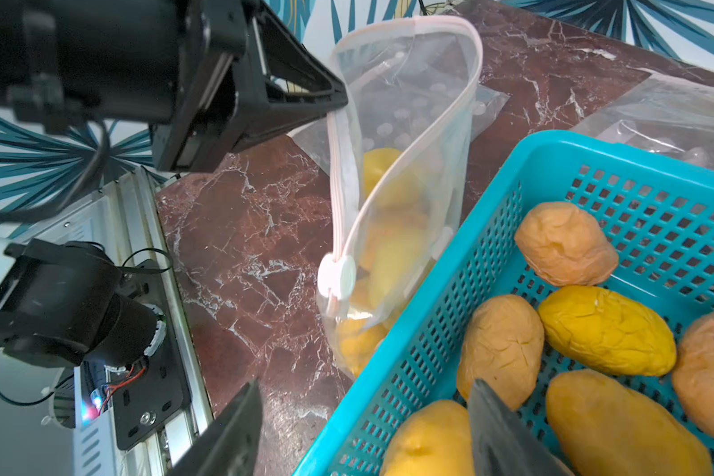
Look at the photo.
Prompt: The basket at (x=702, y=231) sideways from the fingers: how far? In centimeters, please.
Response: right 25.3

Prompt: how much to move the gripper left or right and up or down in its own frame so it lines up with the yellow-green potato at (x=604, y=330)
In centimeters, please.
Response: right 17.5, then down 7.6

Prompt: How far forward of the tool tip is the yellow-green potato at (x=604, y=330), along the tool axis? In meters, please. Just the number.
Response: 0.103

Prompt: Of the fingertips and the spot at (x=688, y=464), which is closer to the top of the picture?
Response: The fingertips

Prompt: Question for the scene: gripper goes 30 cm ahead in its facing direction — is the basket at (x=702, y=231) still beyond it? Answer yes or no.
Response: No

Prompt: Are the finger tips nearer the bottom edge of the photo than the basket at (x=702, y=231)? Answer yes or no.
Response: Yes

